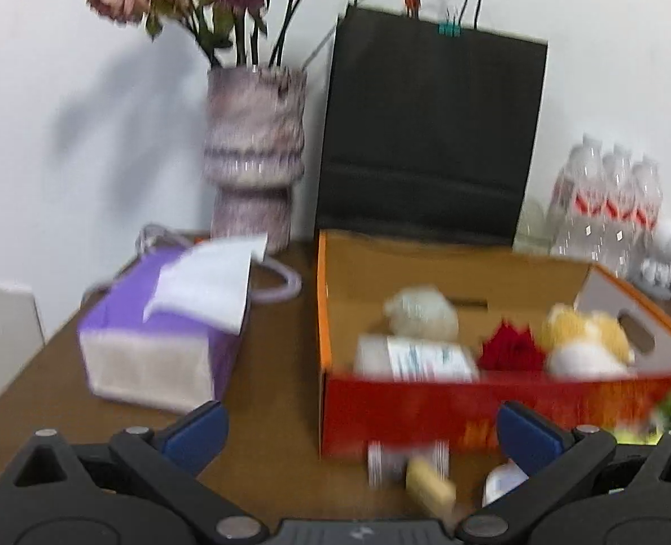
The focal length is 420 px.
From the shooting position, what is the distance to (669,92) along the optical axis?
50.9 cm

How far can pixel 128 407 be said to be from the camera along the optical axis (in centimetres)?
26.9

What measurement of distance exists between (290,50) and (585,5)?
18.23 inches

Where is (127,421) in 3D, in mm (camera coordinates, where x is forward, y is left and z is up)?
(256, 147, -101)

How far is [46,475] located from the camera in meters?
0.072

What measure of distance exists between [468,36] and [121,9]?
386 mm

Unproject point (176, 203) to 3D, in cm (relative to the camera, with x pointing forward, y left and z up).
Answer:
(63.2, 25.3, 11.1)

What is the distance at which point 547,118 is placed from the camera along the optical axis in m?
0.556

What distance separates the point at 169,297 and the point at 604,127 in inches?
26.01

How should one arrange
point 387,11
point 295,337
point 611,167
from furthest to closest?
1. point 611,167
2. point 387,11
3. point 295,337

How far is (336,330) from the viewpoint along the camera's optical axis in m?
0.391

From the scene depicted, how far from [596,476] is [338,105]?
46.0 cm

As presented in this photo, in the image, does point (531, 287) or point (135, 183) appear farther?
point (135, 183)

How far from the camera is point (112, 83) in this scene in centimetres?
56.1

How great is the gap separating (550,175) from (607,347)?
37.8 cm

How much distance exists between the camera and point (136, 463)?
0.248ft

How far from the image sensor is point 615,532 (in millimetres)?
45

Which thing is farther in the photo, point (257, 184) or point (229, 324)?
point (257, 184)

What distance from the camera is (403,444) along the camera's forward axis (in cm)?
24.2

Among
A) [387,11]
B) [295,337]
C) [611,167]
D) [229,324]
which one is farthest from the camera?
[611,167]

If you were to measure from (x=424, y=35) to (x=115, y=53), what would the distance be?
471 millimetres

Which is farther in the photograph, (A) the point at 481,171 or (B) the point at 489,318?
(A) the point at 481,171

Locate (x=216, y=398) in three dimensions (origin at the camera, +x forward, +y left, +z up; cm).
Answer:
(27.2, 8.2, -8.5)
